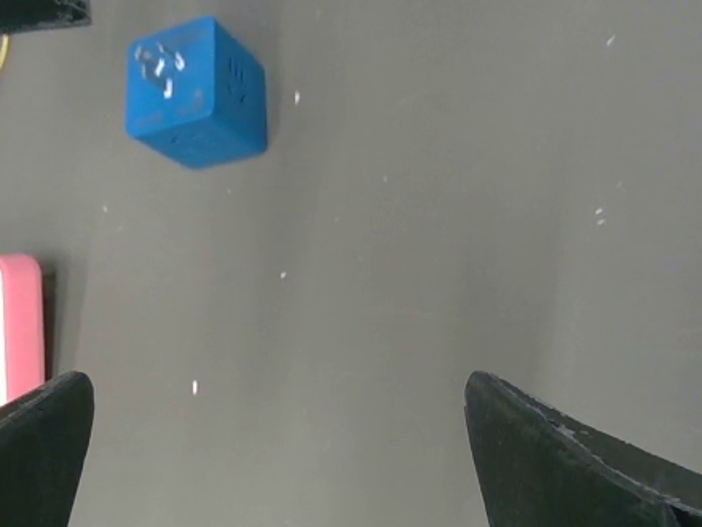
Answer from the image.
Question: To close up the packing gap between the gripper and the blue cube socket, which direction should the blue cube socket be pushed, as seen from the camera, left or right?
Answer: right

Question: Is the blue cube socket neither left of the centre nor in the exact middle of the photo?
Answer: no

